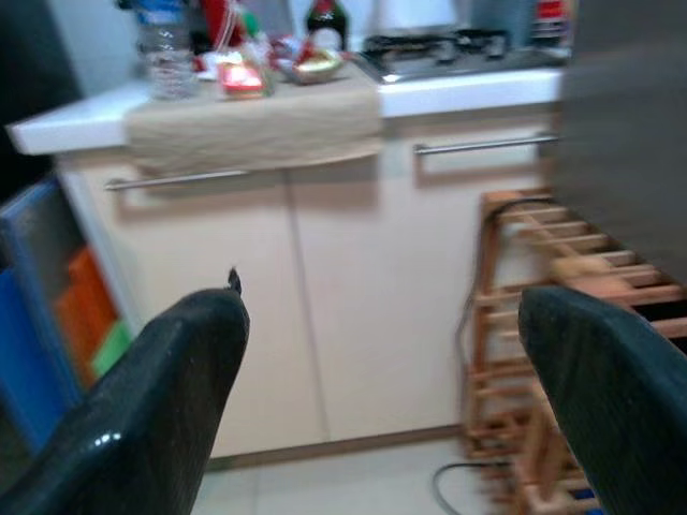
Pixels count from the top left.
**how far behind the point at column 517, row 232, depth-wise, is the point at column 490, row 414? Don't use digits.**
seventeen centimetres

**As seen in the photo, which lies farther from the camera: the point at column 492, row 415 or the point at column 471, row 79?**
the point at column 492, row 415

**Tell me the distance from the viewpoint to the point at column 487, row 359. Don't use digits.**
eighty-two centimetres

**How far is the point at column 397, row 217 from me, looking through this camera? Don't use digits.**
seventy centimetres

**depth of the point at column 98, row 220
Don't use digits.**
sixty-seven centimetres

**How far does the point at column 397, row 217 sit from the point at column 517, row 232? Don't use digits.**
nineteen centimetres

